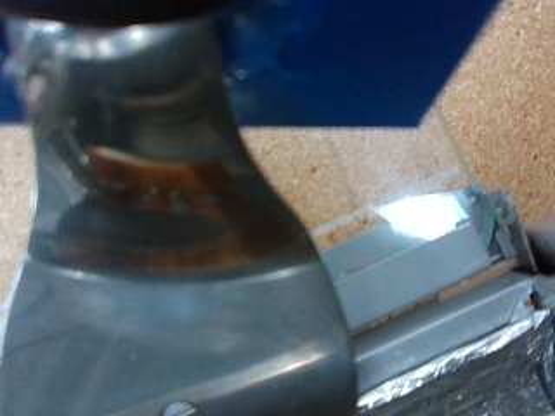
- Euclidean the surface at (467, 129)–the surface at (450, 305): 10.7cm
- the surface at (356, 240) z distance from camera: 14.9cm
- relative depth the surface at (476, 78) wrt the surface at (384, 331): 8.6cm
- the surface at (411, 247) to the surface at (486, 279) dist: 2.2cm
- shallower of the surface at (467, 129) and the surface at (411, 247): the surface at (411, 247)
- spatial distance the surface at (356, 240) to the surface at (476, 78): 11.4cm
- the surface at (450, 305) depth estimate: 13.9cm
- distance from camera to the surface at (486, 279): 14.5cm
